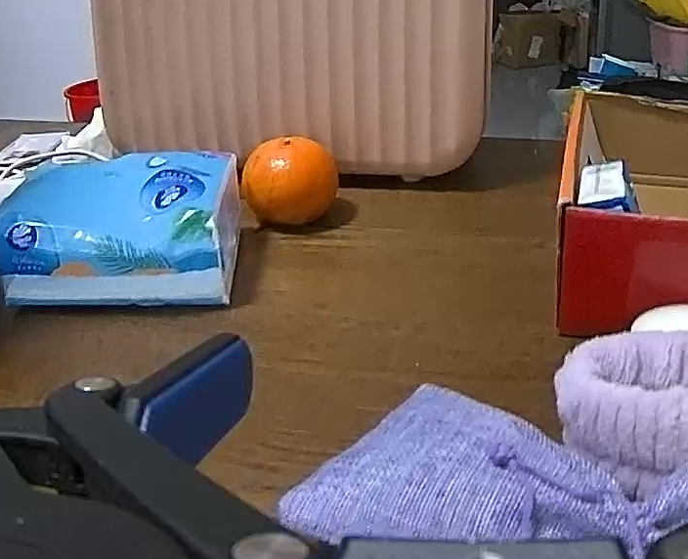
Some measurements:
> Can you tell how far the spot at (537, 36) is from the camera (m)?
About 3.922 m.
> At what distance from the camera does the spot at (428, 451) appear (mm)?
About 232 mm.
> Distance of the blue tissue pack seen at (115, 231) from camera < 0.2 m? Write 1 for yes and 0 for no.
0
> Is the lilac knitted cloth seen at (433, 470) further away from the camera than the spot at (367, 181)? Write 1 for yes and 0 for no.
0
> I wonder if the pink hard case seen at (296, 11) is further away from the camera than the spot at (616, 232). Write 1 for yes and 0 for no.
1
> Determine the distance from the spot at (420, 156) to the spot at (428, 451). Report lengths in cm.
About 31.6 cm.
